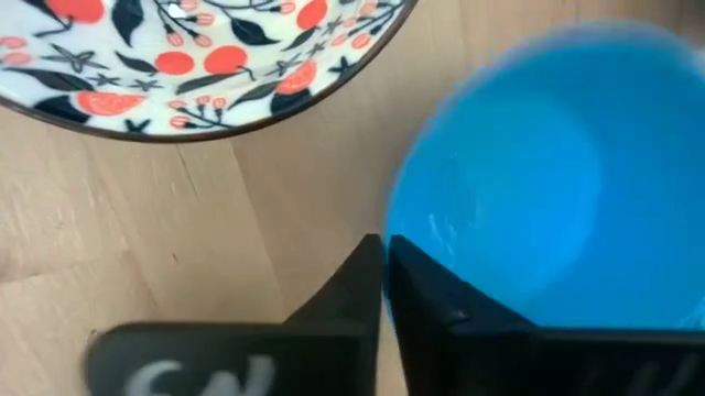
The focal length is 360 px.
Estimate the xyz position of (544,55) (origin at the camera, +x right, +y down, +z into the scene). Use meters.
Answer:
(0.057, -0.042, 0.103)

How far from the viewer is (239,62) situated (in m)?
0.103

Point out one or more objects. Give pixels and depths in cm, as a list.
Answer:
- floral bowl (175, 55): 10.3 cm
- blue bowl (529, 188): 14.0 cm

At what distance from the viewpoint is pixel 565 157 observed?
0.449 ft

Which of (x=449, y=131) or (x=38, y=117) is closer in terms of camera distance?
(x=38, y=117)

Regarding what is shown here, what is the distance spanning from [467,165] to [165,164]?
4.37 inches

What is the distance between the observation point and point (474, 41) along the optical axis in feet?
0.462

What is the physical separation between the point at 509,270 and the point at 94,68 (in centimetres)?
15.4

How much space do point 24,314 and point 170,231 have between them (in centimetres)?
6.2

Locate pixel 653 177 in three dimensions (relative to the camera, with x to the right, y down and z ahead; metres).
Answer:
(0.111, -0.007, 0.129)

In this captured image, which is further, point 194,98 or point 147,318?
point 147,318

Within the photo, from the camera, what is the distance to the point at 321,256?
0.144 metres

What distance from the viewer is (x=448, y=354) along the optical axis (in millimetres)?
61

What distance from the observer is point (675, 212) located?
4.96 inches

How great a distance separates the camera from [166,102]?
0.083 metres

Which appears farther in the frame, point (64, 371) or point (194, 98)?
point (64, 371)

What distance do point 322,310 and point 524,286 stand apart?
117 millimetres

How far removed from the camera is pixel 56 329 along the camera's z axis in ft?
0.438
